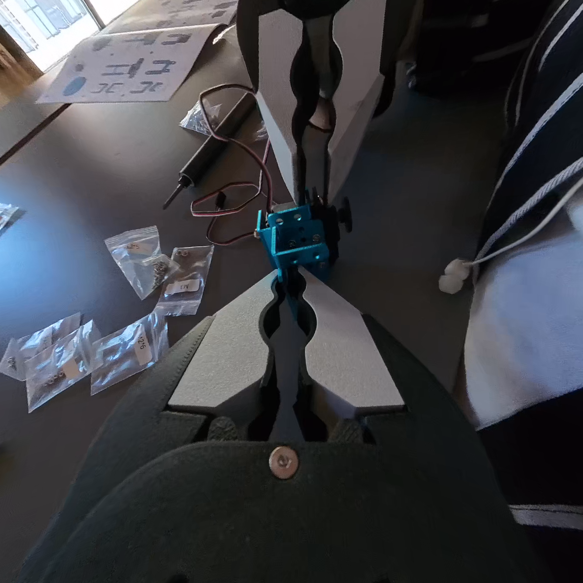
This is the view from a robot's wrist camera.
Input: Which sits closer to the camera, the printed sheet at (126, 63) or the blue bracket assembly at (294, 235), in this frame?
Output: The blue bracket assembly.
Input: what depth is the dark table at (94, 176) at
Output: Approximately 28 cm.
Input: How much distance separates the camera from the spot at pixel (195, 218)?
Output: Approximately 23 cm.
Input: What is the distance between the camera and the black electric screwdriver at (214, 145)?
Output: Approximately 25 cm.
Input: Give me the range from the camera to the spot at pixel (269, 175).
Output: Approximately 23 cm.
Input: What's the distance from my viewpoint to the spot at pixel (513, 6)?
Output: Approximately 17 cm.
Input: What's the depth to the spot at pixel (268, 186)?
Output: Approximately 22 cm.
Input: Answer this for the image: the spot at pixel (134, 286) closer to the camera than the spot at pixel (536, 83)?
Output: No.
